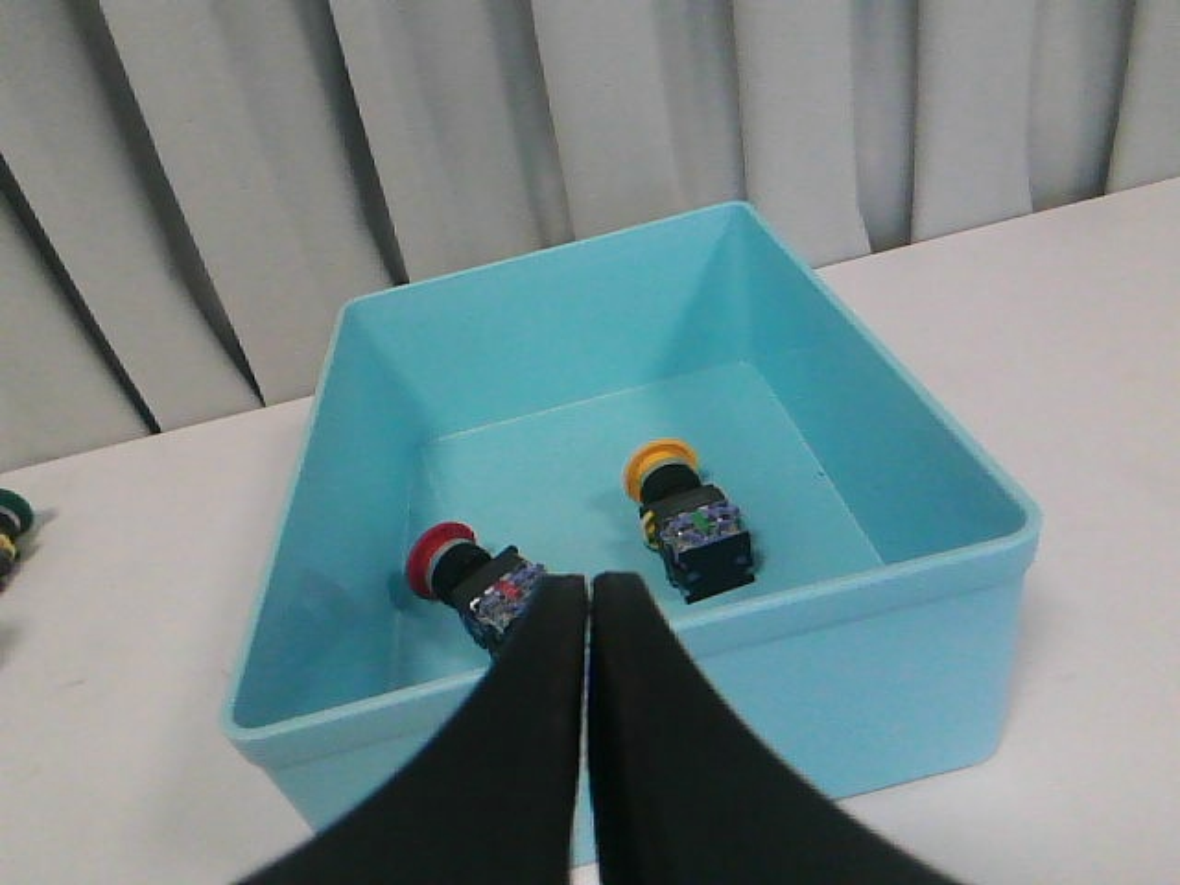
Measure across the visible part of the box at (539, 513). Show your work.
True size ≈ 24.9 cm
Opposite edges: (280, 529), (1014, 486)
Size in pixels = √((1014 − 280)² + (529 − 486)²) = 735 px
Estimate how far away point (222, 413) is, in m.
0.661
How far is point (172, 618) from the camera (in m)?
0.476
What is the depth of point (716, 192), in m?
0.635
